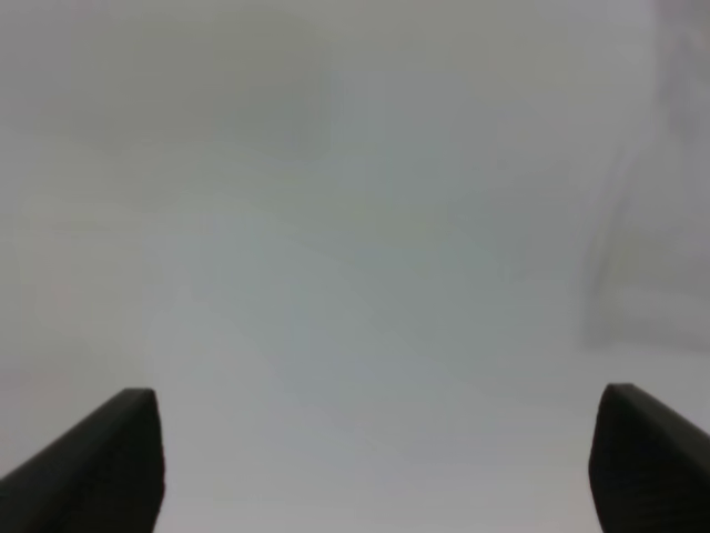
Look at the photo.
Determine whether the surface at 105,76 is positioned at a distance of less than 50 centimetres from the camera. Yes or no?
yes
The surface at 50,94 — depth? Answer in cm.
22 centimetres
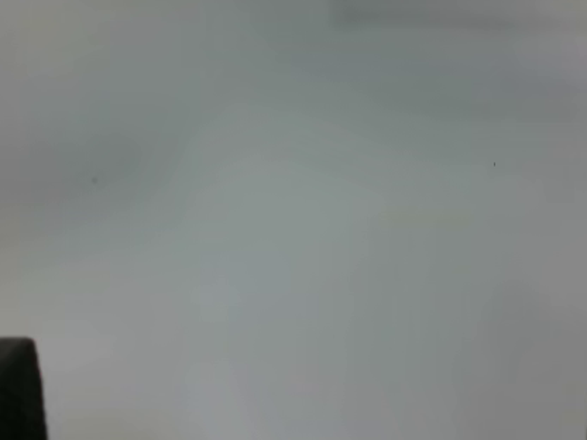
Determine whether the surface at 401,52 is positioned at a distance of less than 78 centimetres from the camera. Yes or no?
yes
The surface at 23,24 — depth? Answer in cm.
41 centimetres
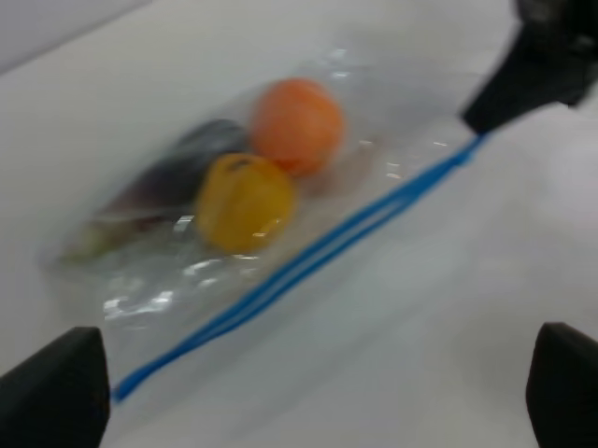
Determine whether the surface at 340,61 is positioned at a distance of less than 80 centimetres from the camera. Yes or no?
yes
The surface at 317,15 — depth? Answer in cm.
59 centimetres
